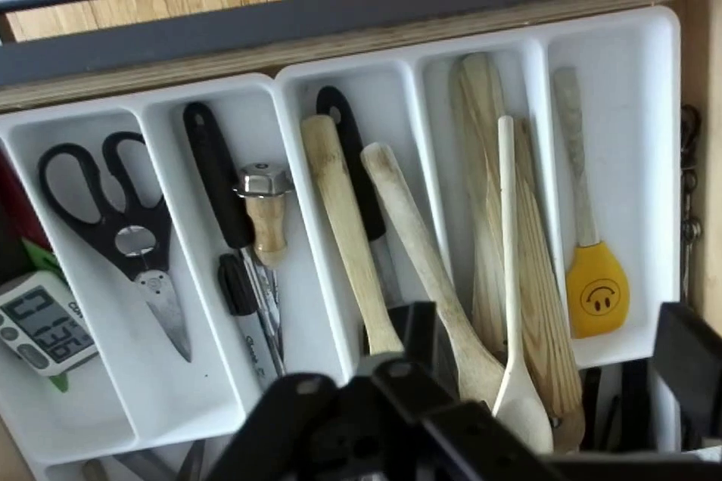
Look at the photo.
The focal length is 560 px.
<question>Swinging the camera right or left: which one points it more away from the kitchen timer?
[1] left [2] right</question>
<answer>[2]</answer>
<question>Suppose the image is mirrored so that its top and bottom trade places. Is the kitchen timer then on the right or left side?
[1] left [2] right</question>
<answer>[1]</answer>
